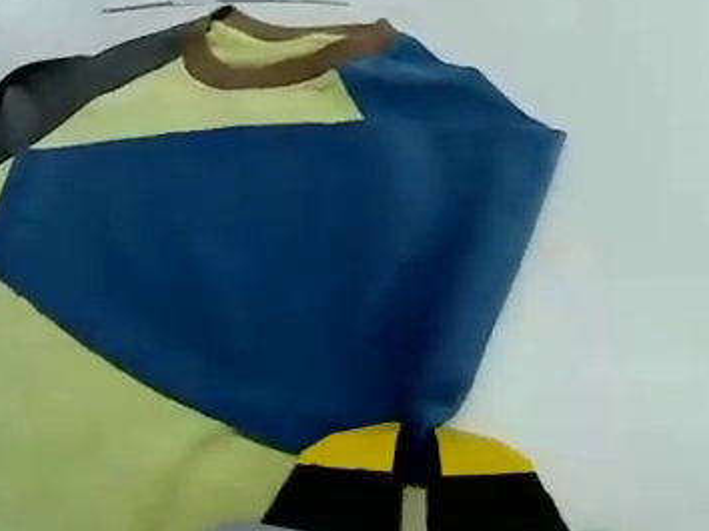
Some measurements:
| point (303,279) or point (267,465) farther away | point (303,279) |
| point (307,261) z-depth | 5.8 inches |
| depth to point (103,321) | 6.0 inches |
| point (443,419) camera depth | 4.5 inches |
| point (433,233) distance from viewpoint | 5.6 inches |
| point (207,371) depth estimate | 5.4 inches |
